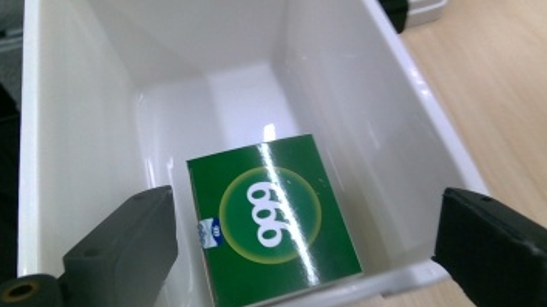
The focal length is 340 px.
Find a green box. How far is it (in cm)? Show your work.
Position in the image: (277, 247)
Edge pixels: (252, 145), (289, 294)
Apparent size = √((289 − 252)² + (294 − 145)²) = 154 px
Actual size ≈ 8.4 cm
Depth = focal length × actual size / apparent size = 340 × 8.4 / 154 = 18.5 cm
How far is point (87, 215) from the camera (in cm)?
16.8
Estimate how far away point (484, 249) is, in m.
0.078
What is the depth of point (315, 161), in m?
0.190
